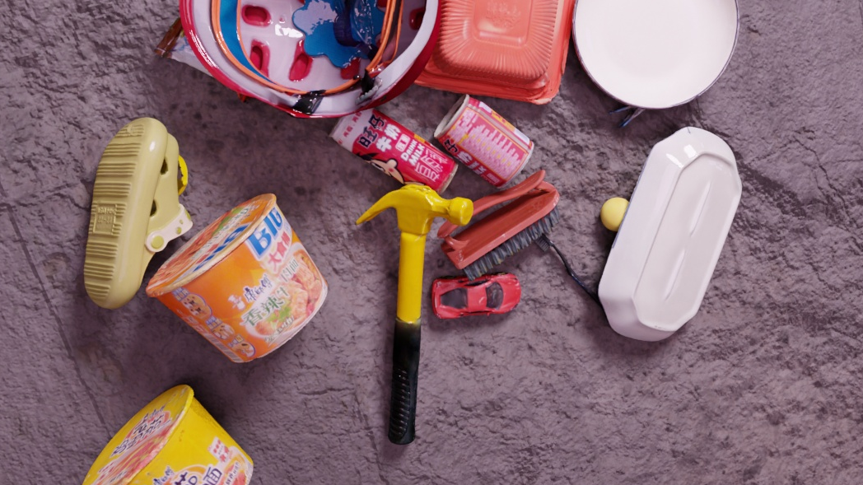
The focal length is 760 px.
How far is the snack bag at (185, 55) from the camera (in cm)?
77.1
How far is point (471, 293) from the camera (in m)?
0.857
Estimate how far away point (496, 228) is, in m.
0.818
